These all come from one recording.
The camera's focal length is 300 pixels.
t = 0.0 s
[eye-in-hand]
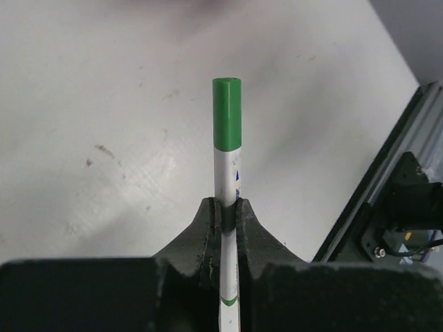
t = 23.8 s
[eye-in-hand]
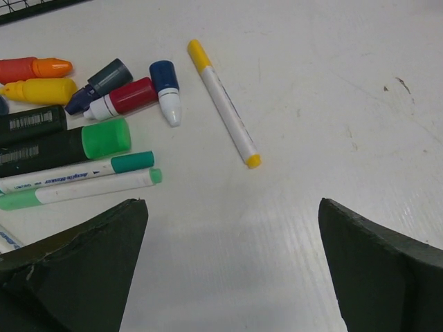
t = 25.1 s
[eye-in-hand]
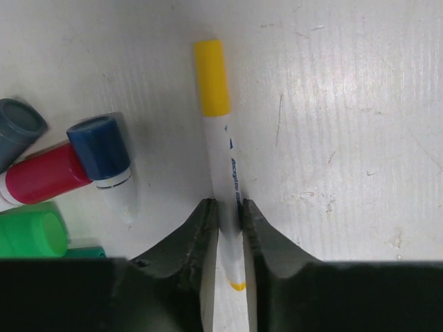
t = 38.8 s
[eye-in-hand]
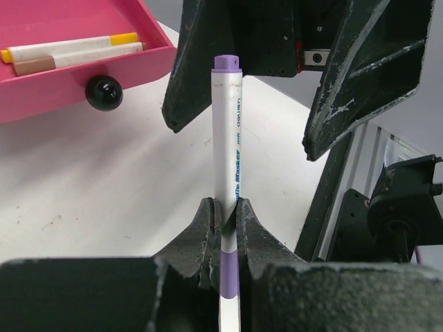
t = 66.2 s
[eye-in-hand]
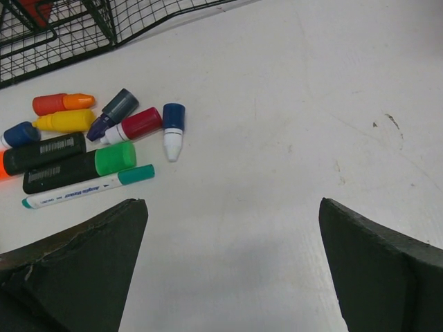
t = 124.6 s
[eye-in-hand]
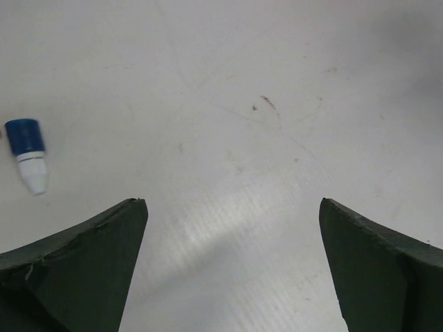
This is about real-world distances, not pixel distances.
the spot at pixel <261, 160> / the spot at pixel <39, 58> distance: 19.7 cm.
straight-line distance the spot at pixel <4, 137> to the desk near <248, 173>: 18.4 cm.
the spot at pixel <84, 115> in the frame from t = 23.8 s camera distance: 25.1 cm.
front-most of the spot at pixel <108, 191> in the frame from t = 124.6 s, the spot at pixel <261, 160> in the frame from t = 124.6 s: The spot at pixel <108, 191> in the frame from t = 124.6 s.
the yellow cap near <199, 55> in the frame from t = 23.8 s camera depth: 25.5 cm.
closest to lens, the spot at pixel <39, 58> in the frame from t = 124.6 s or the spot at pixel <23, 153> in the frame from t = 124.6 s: The spot at pixel <23, 153> in the frame from t = 124.6 s.
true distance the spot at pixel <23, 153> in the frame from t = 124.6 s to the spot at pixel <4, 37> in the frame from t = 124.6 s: 10.4 cm.
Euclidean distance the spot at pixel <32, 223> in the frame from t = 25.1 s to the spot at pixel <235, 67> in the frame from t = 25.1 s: 11.8 cm.
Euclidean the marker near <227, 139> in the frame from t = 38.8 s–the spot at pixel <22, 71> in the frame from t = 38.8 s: 21.6 cm.
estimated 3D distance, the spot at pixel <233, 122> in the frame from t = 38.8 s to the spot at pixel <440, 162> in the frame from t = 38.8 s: 26.6 cm.
